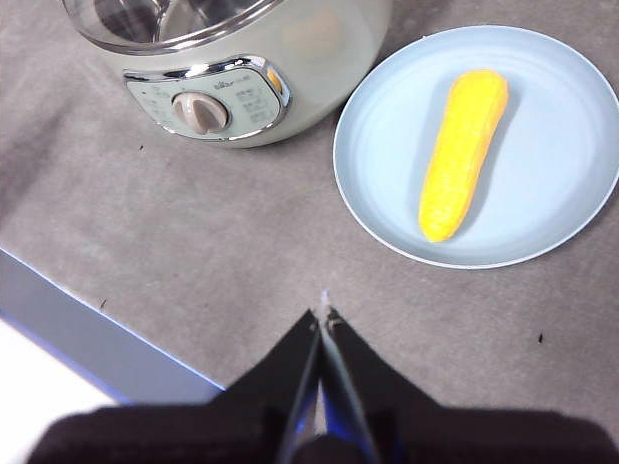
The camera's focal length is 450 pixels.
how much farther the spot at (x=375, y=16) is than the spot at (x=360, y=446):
26.7 cm.
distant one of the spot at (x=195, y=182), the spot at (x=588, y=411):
The spot at (x=195, y=182).
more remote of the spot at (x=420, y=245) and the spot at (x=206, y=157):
The spot at (x=206, y=157).
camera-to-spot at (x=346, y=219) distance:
35.9 cm.
